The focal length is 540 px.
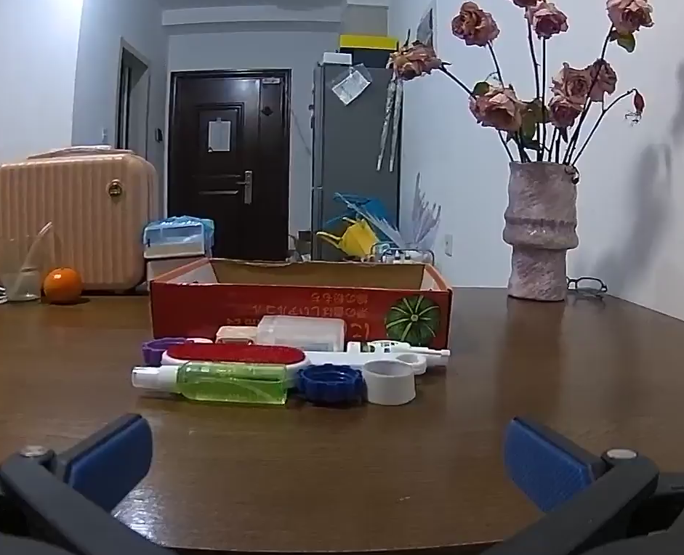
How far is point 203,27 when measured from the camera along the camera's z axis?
4.711 m

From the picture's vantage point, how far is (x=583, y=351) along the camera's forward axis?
1.899ft

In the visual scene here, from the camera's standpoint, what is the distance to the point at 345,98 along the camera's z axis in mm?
3352

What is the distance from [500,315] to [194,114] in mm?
4809

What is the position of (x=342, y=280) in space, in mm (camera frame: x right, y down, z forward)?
(1, 5, 784)

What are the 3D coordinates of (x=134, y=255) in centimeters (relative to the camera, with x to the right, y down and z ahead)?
(-34.2, -3.8, 84.7)

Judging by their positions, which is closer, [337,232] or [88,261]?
[88,261]

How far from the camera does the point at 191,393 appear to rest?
41.9 cm

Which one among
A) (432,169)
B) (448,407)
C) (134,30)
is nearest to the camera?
(448,407)

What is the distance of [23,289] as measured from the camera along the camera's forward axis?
77.4cm

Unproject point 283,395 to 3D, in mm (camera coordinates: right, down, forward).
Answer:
(-47, 93, 420)

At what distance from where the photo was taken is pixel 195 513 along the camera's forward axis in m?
0.263

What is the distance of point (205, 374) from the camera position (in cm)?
41.9

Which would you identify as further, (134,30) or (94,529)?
(134,30)

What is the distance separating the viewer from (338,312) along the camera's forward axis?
0.562 meters

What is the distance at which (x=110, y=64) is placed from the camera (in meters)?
3.335

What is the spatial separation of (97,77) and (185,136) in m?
1.863

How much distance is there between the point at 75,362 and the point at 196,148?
4.846 meters

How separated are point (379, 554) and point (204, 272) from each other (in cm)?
57.0

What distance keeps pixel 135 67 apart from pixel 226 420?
4385 millimetres

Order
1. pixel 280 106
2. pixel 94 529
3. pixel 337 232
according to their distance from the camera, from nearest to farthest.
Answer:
pixel 94 529, pixel 337 232, pixel 280 106

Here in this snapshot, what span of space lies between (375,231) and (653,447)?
106.91 inches

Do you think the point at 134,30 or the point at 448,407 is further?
the point at 134,30
